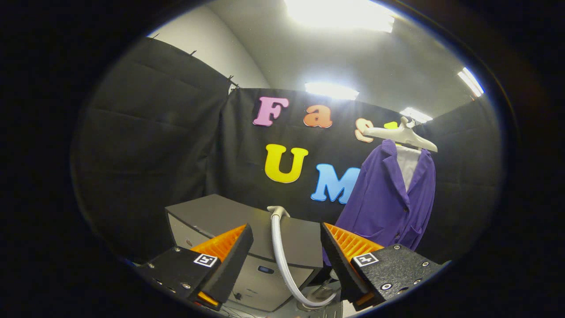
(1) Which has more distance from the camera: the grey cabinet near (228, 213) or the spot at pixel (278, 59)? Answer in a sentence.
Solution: In this photo, of the spot at pixel (278, 59) and the grey cabinet near (228, 213), the more distant one is the spot at pixel (278, 59).
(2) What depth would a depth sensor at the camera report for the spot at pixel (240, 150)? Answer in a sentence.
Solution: The scene depth at the spot at pixel (240, 150) is 104.3 cm.
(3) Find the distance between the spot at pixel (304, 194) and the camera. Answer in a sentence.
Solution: The spot at pixel (304, 194) is at a depth of 102.0 cm.
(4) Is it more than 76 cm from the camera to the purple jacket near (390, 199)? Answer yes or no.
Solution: No
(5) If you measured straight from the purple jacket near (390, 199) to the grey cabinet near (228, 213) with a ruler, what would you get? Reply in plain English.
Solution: Straight-line distance, the purple jacket near (390, 199) to the grey cabinet near (228, 213): 58.4 cm.
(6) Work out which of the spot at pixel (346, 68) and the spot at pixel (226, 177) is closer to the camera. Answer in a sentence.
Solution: Weighing the spot at pixel (346, 68) against the spot at pixel (226, 177) for camera distance, the nearer is the spot at pixel (226, 177).
